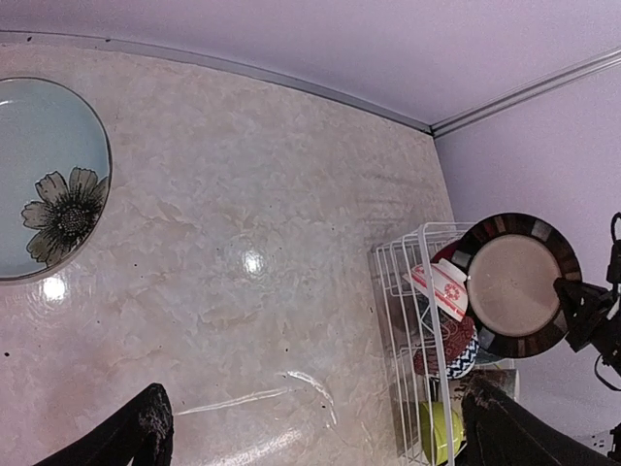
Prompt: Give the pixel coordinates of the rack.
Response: (433, 291)

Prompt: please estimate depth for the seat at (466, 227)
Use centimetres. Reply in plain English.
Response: I can't spot any seat.

